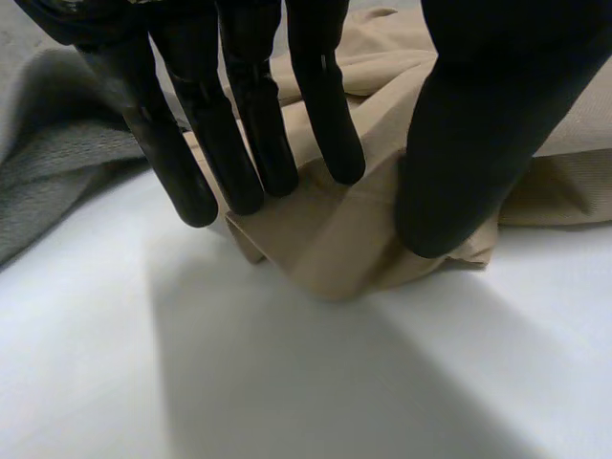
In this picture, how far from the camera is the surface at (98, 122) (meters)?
0.283 meters or so.
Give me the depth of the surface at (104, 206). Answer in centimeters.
Somewhere near 27.1 centimeters.
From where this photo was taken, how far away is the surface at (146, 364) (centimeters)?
It's roughly 15.8 centimeters from the lens.
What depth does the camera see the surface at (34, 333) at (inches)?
Roughly 7.0 inches from the viewpoint.
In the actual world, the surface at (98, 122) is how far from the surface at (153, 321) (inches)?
It comes to 7.3 inches.
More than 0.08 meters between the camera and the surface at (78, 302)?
Yes
